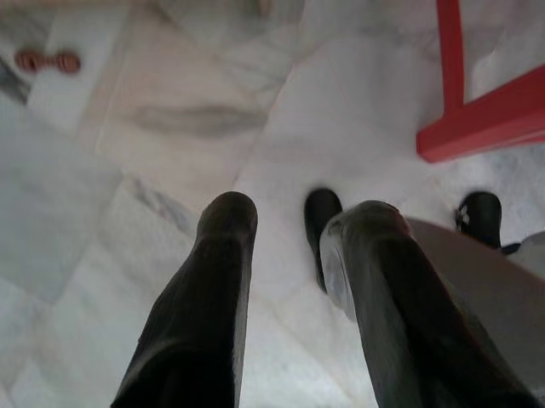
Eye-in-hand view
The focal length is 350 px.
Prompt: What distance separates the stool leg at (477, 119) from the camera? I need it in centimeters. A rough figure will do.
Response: 44 cm

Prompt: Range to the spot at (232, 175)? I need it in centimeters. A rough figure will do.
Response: 64 cm

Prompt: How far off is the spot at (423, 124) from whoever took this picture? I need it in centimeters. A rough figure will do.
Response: 61 cm

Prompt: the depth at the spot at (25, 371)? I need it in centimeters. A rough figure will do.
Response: 71 cm

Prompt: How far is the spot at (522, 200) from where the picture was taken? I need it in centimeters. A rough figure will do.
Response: 62 cm

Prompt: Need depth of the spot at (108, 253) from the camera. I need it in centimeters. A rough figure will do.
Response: 67 cm

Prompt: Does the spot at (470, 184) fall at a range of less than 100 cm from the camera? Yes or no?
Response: yes

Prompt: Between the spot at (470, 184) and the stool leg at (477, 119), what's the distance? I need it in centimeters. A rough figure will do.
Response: 21 cm

